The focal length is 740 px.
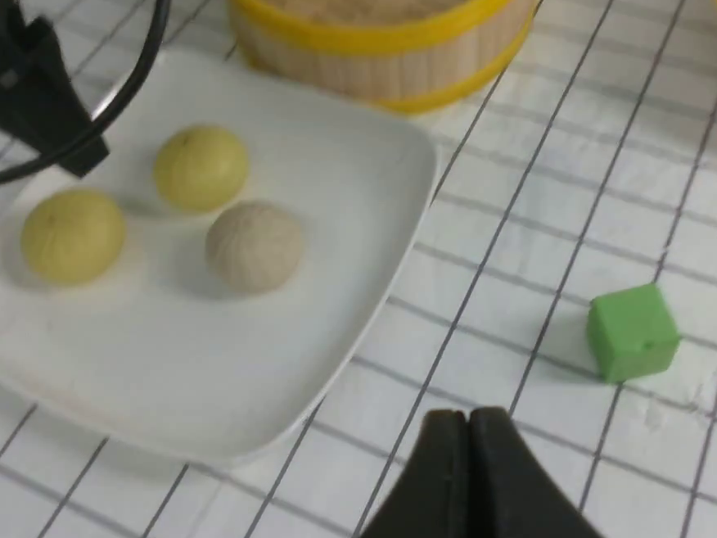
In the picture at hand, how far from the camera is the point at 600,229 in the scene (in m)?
0.430

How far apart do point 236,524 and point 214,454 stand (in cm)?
3.5

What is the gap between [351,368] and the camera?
0.403 metres

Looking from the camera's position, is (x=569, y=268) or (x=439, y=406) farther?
(x=569, y=268)

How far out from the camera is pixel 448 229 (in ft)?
1.456

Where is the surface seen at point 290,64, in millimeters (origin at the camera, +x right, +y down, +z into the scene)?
(-43, -129, 477)

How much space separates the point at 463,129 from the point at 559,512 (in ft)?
1.384

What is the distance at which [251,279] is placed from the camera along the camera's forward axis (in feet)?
1.322

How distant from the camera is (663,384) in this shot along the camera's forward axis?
37.3 cm

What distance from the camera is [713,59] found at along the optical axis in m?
0.490

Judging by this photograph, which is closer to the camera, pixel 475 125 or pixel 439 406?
pixel 439 406

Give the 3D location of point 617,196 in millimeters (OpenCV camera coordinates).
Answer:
(158, -44, 441)

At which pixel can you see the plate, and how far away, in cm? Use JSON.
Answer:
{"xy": [181, 373], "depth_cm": 40.6}

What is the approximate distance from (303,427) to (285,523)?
48 millimetres

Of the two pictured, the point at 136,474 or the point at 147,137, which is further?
the point at 147,137

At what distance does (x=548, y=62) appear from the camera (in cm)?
50.7

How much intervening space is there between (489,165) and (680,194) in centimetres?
11.8

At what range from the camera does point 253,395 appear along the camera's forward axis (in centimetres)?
39.3
